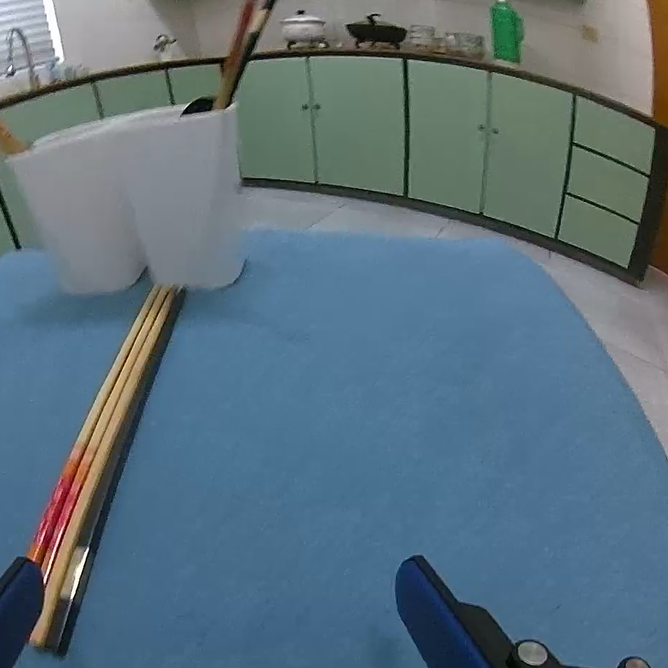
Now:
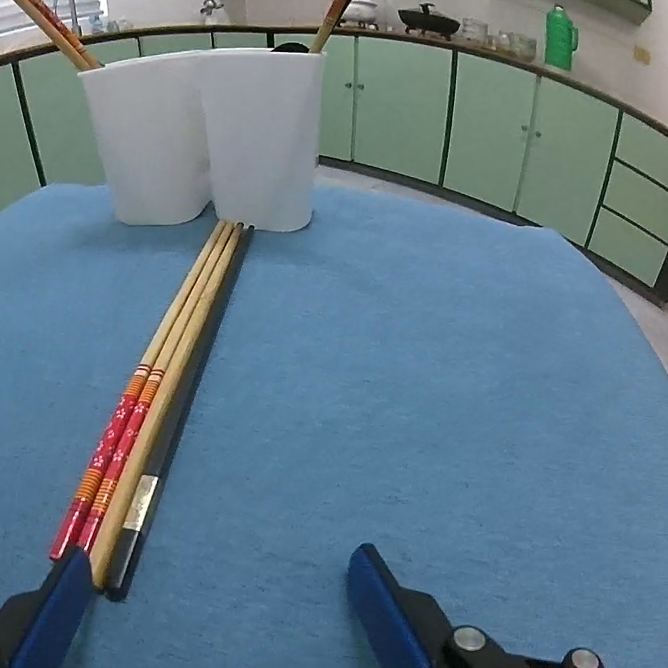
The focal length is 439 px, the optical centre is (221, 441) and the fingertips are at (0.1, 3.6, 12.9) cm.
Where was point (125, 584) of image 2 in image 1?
[64, 644]
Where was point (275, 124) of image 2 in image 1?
[191, 188]
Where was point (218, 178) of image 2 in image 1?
[148, 245]
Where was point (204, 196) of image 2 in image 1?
[141, 262]
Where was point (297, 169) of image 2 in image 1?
[220, 227]
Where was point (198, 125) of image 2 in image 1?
[124, 198]
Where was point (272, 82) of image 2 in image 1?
[183, 148]
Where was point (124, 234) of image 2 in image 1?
[71, 307]
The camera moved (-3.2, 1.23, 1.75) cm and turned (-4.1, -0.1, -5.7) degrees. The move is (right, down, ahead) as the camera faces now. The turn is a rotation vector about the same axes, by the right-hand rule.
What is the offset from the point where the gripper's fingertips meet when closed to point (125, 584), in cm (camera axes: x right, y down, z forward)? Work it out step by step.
Match in image 1: (64, 644)
Lens distortion: too large to triangulate
Depth by eye ≈ 12.3 cm
Right of the camera ≈ -2.9 cm
Down from the camera ≈ 4.3 cm
Offset = (right, down, depth) - fingertips = (-2.9, 4.3, 12.3) - (0.1, 3.6, 12.9) = (-3.0, 0.7, -0.6) cm
If I closed now, would that point be between the fingertips? maybe
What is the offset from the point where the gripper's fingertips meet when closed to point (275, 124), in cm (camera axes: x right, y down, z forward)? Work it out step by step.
Match in image 1: (191, 188)
Lens distortion: too large to triangulate
Depth by eye ≈ 20.0 cm
Right of the camera ≈ 3.1 cm
Down from the camera ≈ -18.0 cm
Offset = (right, down, depth) - fingertips = (3.1, -18.0, 20.0) - (0.1, 3.6, 12.9) = (3.0, -21.6, 7.1) cm
If I closed now, would that point be between the fingertips? no
